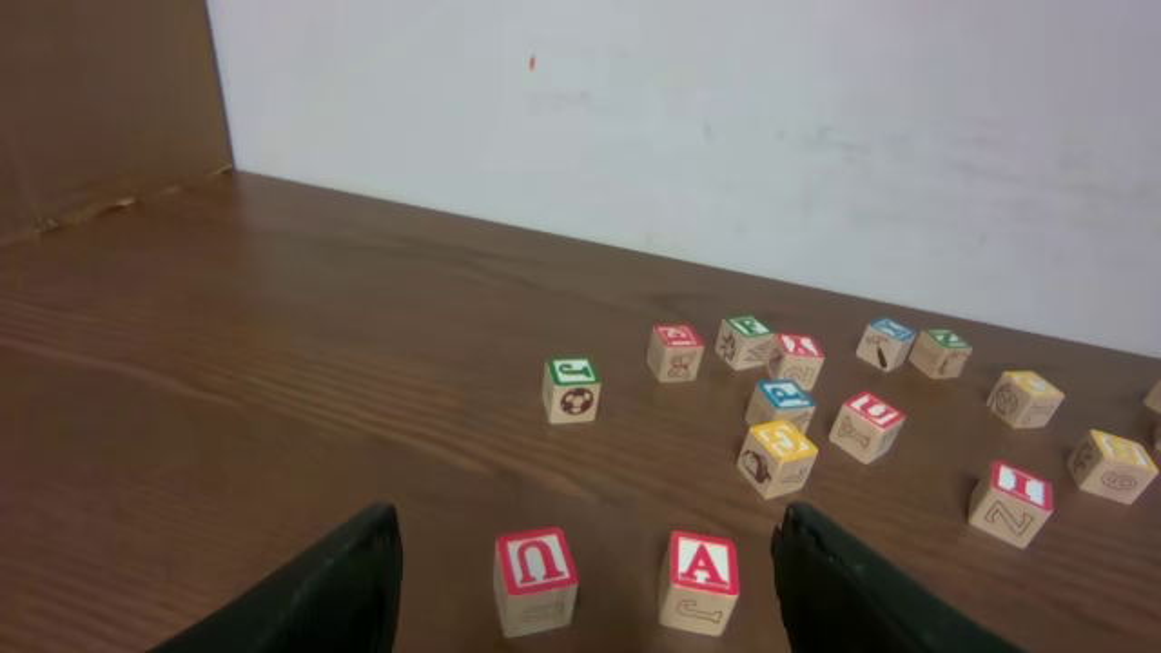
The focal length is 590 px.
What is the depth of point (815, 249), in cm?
59.1
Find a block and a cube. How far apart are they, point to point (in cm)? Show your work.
Block: pixel (699, 583), depth ~ 25.2 cm
Cube: pixel (1111, 463), depth ~ 36.8 cm
Gap in the image plane ~ 28.4 cm
Depth gap = 36.8 - 25.2 = 11.6 cm
Straight-line distance = sqrt(gap in the image plane**2 + depth gap**2) = sqrt(28.4**2 + 11.6**2) = 30.7 cm
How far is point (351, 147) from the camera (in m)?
0.657
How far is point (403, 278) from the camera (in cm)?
51.6
